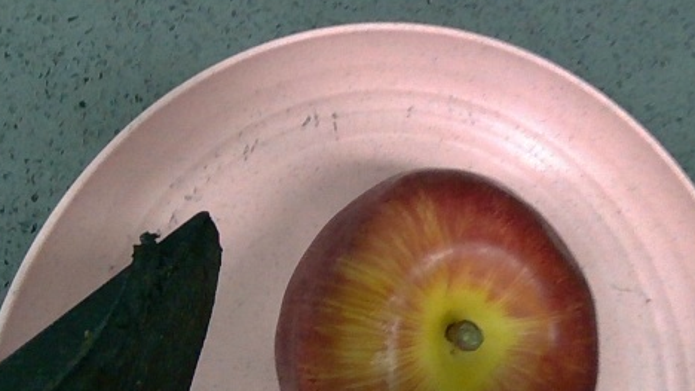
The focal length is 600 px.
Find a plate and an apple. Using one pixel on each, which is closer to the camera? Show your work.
Plate: pixel (268, 140), depth: about 19.6 cm
Apple: pixel (437, 326), depth: about 12.4 cm
Compare the depths: 12.4 < 19.6
Answer: apple
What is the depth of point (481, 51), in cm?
20.7
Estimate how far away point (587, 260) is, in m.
0.206
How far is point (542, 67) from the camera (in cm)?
20.7
